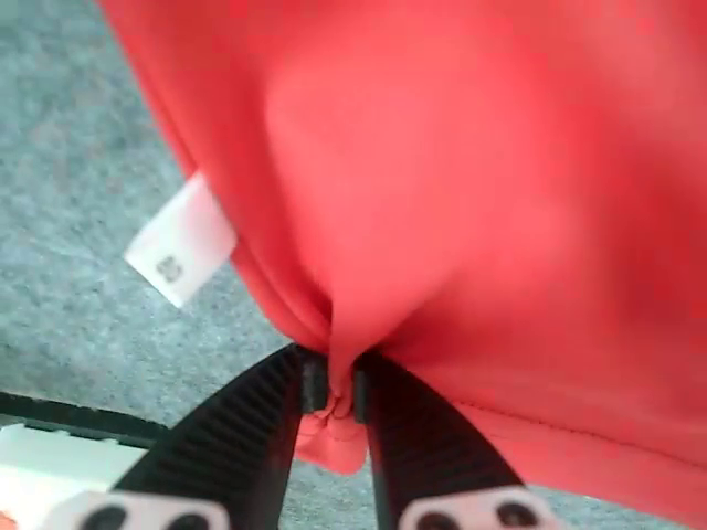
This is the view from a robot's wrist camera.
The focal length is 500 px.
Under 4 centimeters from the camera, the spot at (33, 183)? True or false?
False.
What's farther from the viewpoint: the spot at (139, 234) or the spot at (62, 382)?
The spot at (62, 382).
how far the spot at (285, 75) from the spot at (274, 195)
Approximately 2.1 centimeters.
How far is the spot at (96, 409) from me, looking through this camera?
Approximately 14.6 centimeters.
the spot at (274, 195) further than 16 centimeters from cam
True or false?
False.
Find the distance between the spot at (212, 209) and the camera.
Approximately 8.7 centimeters.
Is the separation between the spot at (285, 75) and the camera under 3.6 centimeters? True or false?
False.
